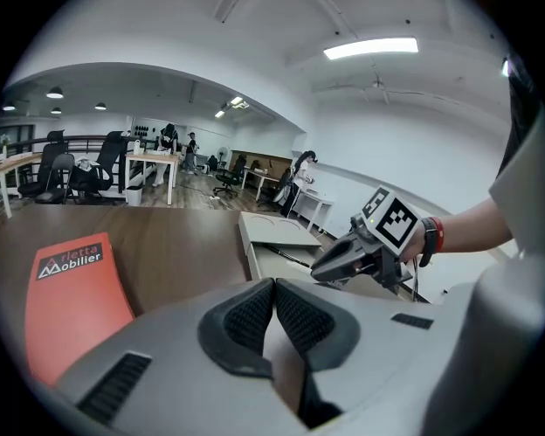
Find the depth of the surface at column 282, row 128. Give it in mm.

approximately 3550 mm

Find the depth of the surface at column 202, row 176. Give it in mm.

approximately 4182 mm

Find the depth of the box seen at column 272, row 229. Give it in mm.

approximately 403 mm

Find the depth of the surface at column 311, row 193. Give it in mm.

approximately 2675 mm

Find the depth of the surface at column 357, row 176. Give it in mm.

approximately 2262 mm

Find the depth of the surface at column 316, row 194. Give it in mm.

approximately 2664 mm

